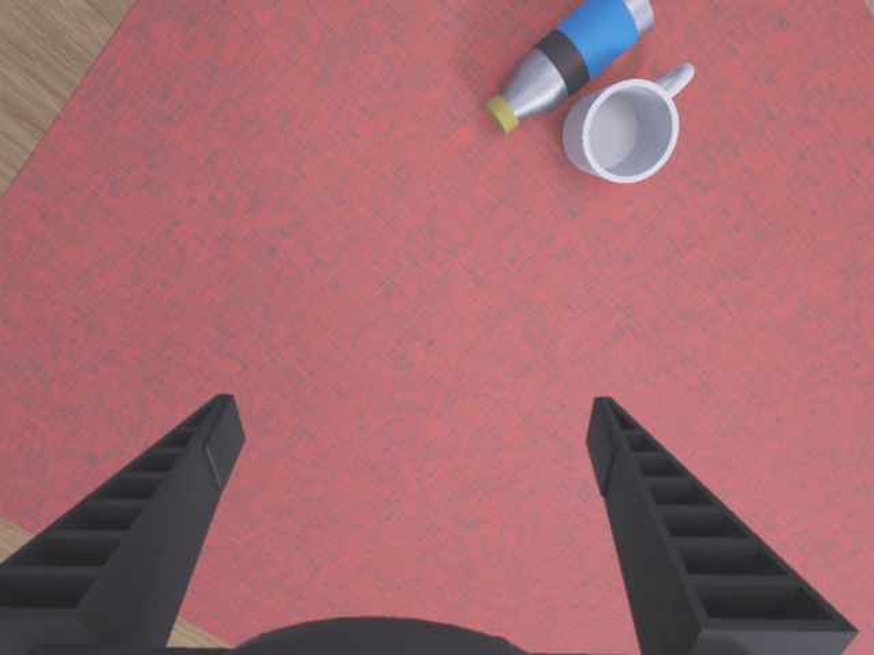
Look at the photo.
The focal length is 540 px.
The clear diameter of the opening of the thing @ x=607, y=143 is 6.7 cm.
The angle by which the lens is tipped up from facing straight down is 20 deg.
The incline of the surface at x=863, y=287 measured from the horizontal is 0 deg.
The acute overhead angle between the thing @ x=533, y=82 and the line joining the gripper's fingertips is 39 deg.
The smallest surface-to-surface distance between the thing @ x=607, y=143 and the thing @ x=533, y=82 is 1.0 cm.
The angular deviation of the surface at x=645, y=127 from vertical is 4 deg.
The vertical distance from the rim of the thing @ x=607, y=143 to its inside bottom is 6.0 cm.
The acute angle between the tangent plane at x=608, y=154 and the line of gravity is 90 deg.
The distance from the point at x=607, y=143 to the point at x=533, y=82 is 10.0 cm.
